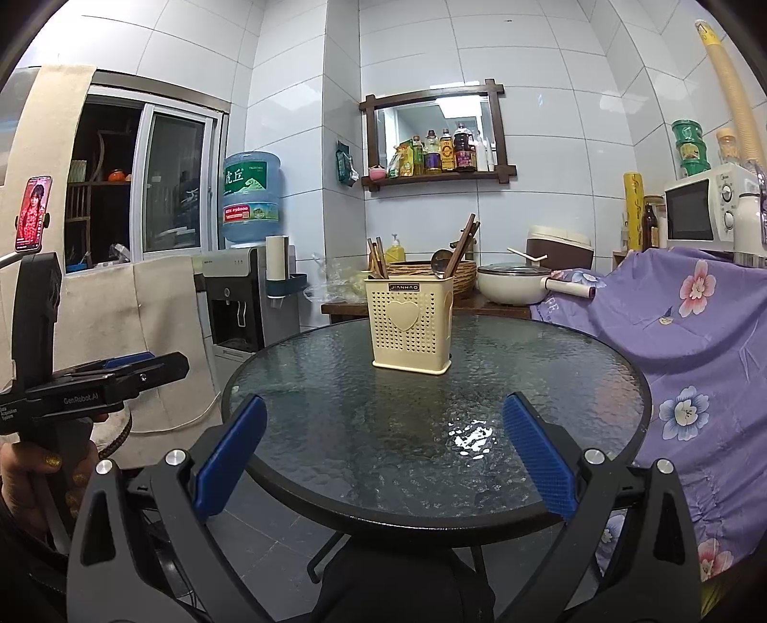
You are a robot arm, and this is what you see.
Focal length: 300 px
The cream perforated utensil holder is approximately 13.7 cm in width.
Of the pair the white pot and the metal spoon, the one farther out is the white pot.
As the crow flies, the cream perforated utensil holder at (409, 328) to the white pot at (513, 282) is 59.1 cm.
